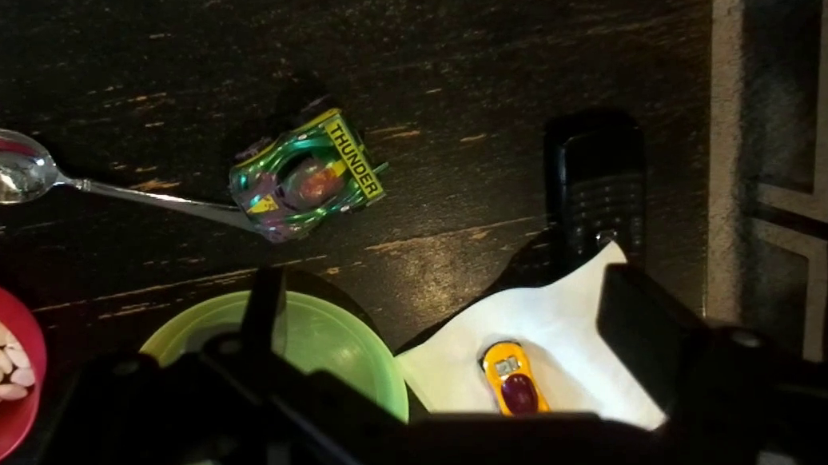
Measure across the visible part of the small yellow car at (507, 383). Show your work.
True size ≈ 2.7 cm
Opposite edges: (493, 390), (531, 373)
Size in pixels = √((531 - 493)² + (390 - 373)²) = 42 px
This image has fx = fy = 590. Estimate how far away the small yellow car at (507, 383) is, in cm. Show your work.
Distance from the camera = focal length · true size / size in pixels = 590 · 2.7 / 42 = 37.9 cm
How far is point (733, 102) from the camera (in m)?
0.36
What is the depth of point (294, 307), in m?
0.37
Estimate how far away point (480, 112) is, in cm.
35.3
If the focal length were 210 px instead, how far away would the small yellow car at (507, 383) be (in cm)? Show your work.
Distance from the camera = focal length · true size / size in pixels = 210 · 2.7 / 42 = 13.5 cm
